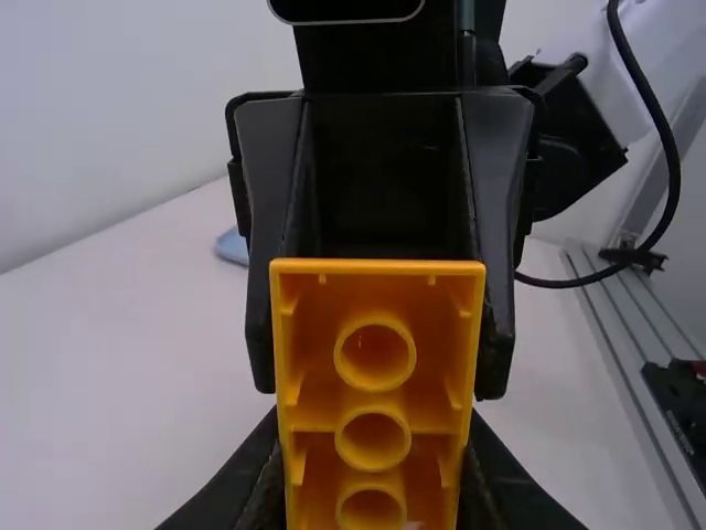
### which is deeper pixel <329, 343> or pixel <13, 151>
Pixel <13, 151>.

### Checking: how far is pixel <329, 343> from pixel <656, 147>?
Around 882 mm.

### Tell me whether pixel <418, 228> is closer to the camera than pixel <212, 265>. (Y/N)
Y.

### Between pixel <442, 445> and pixel <212, 265>, how far is it?
Around 511 mm.

### Quick one: depth of pixel <442, 445>?
Around 73 mm.

### What's the z-distance of pixel <34, 75> from the camera?
Around 438 mm.

### depth from camera for pixel <656, 147>
Around 747 mm.

### need distance pixel <418, 228> to pixel <13, 151>
Around 497 mm.

